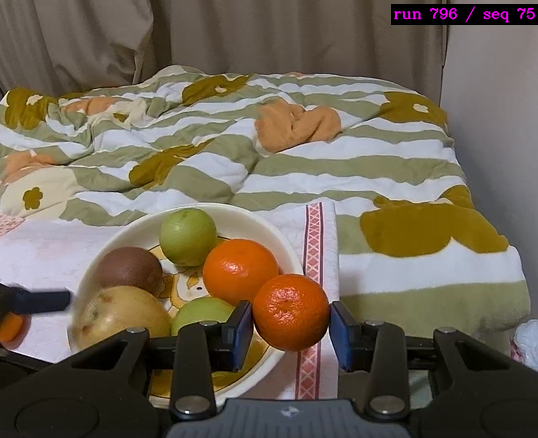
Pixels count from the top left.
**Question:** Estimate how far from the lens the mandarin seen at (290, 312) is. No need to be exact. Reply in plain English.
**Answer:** The estimated depth of the mandarin seen at (290, 312) from the camera is 5 in.

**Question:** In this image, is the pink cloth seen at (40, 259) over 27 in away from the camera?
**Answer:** no

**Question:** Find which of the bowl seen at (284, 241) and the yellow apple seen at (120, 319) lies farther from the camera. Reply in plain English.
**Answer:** Comparing the yellow apple seen at (120, 319) and the bowl seen at (284, 241), the more distant object is the bowl.

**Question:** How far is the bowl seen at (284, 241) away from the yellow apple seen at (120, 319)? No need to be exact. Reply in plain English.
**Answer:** Going straight from the bowl seen at (284, 241) to the yellow apple seen at (120, 319) covers 6 in.

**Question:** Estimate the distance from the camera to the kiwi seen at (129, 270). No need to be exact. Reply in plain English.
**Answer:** Relative to the camera, the kiwi seen at (129, 270) sits at a depth of 10 in.

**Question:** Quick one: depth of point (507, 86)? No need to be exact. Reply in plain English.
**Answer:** From where the picture was taken, point (507, 86) is about 25 in away.

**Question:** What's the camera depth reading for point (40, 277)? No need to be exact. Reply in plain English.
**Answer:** The estimated depth of point (40, 277) from the camera is 12 in.

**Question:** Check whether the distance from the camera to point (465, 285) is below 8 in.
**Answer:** no

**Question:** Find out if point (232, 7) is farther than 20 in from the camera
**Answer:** yes

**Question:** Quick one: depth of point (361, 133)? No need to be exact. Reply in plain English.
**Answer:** The z-distance from the camera to point (361, 133) is 31 in.

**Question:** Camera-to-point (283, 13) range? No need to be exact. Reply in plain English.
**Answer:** The range from the camera to point (283, 13) is 44 in.

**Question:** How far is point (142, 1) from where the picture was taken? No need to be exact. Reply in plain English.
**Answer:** Point (142, 1) sits 39 in from the camera.

